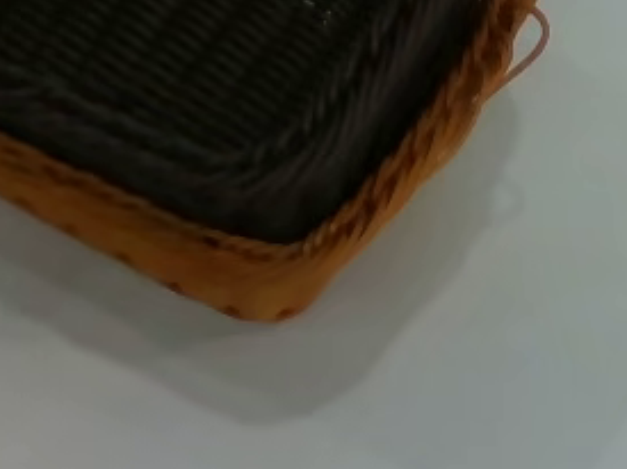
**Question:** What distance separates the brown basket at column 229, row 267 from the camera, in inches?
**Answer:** Approximately 18.6 in.

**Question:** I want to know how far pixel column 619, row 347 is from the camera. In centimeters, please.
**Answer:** Approximately 54.5 cm.

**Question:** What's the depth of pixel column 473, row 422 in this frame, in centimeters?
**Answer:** Maybe 52.7 cm.

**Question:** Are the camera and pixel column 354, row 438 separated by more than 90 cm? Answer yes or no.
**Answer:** no

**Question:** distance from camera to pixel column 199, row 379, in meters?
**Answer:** 0.537 m, roughly.

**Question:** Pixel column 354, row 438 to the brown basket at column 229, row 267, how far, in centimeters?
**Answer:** That's roughly 9.3 cm.

